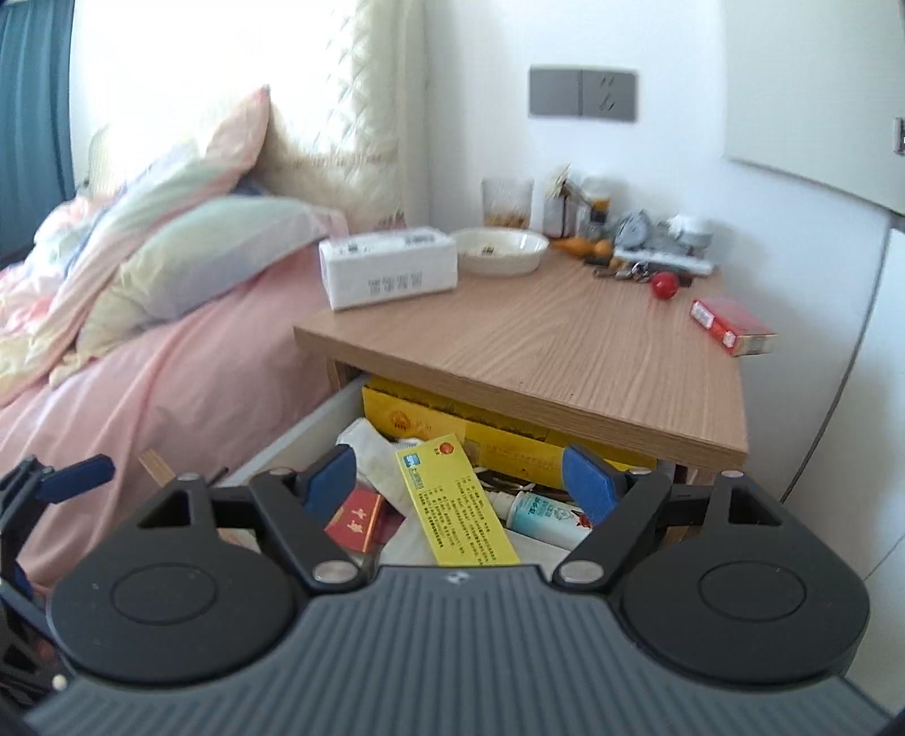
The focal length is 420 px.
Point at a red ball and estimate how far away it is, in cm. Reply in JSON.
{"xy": [663, 285], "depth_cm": 42.4}
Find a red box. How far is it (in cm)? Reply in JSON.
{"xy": [733, 326], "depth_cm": 32.5}
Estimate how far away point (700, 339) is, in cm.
34.8
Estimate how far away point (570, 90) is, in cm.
55.7
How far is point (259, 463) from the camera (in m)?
0.32
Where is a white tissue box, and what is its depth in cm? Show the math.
Pixel: (388, 275)
Opposite edges: (322, 277), (457, 253)
Apparent span = √((457 − 322)² + (277 − 253)²) = 137 px
Actual span ≈ 13.9 cm
Distance from the camera = focal length × actual span / apparent span = 420 × 13.9 / 137 = 42.6 cm
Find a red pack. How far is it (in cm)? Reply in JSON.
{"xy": [357, 518], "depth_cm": 32.8}
